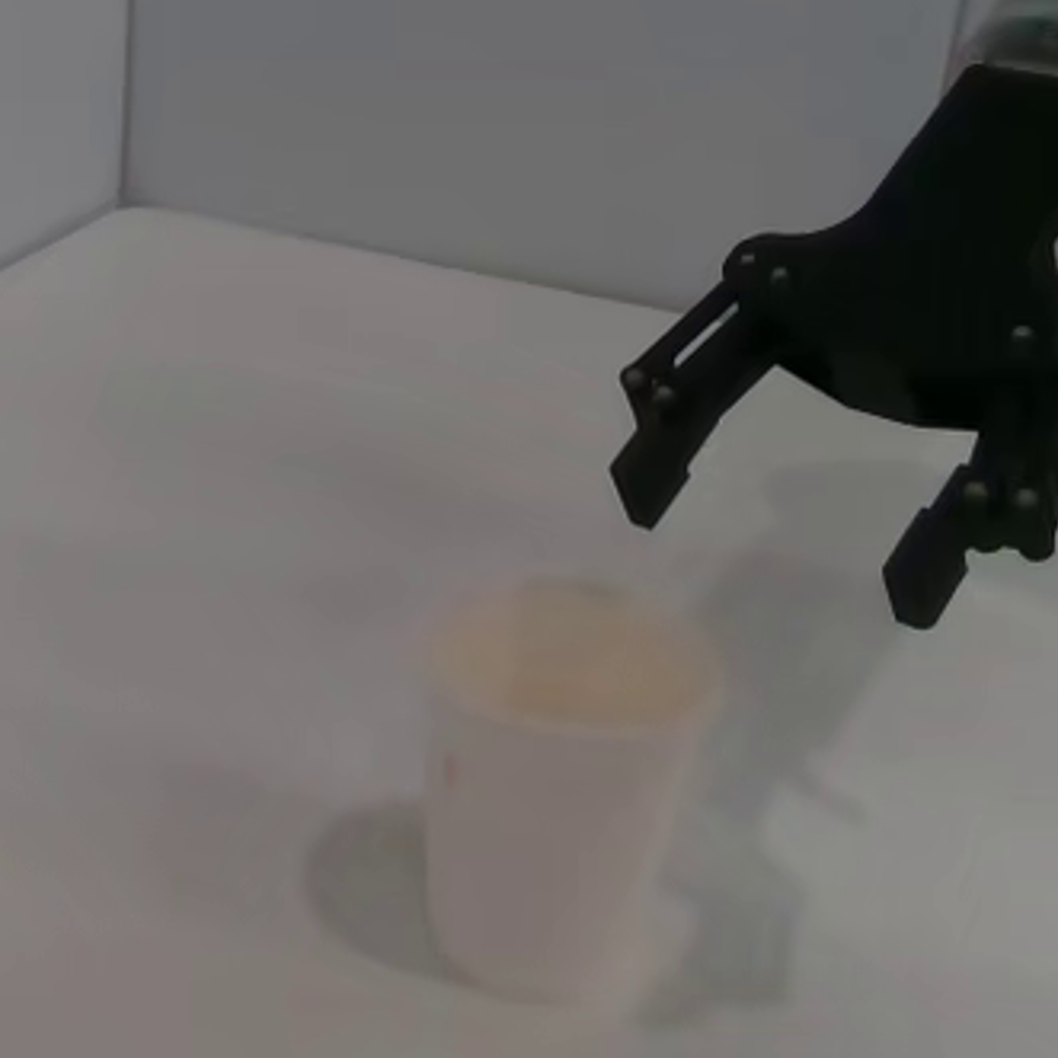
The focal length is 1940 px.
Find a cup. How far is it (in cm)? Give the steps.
Location: (564, 835)
Opposite edges: (473, 978), (603, 587)
Apparent size = √((603 - 473)² + (978 - 587)²) = 412 px
True size ≈ 9.8 cm
Distance from the camera = focal length · true size / apparent size = 1940 · 9.8 / 412 = 46.1 cm
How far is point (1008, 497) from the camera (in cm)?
43.1
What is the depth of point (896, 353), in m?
0.443
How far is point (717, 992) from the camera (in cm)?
47.0
